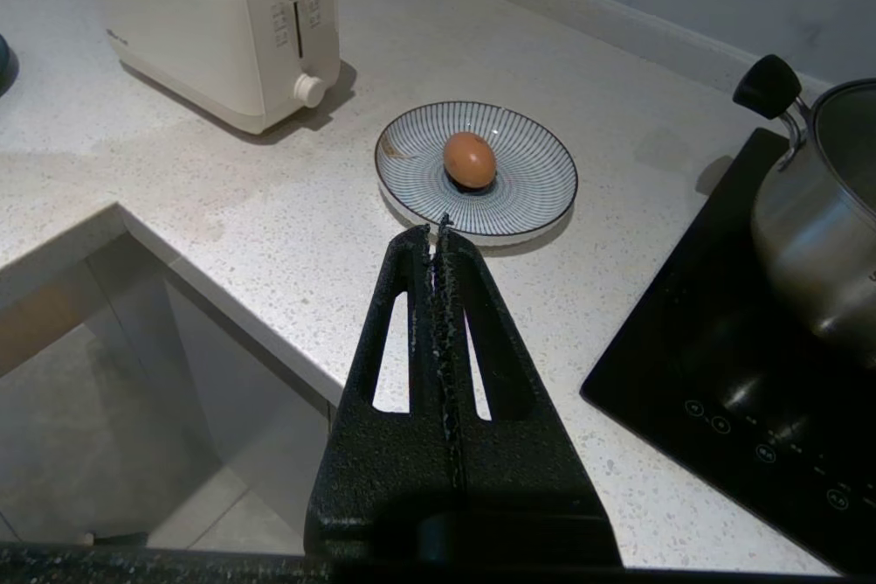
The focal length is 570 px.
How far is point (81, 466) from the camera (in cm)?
124.2
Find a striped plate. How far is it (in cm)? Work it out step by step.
Location: (507, 214)
Endpoints: (379, 138), (571, 203)
Span in the image = √((571 - 379)² + (203 - 138)²) = 203 px
Actual span ≈ 18.3 cm
Depth = focal length × actual span / span in the image = 570 × 18.3 / 203 = 51.4 cm
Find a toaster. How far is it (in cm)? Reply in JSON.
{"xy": [220, 22], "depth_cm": 45.0}
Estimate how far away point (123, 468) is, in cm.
125.0
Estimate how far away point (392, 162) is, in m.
0.524
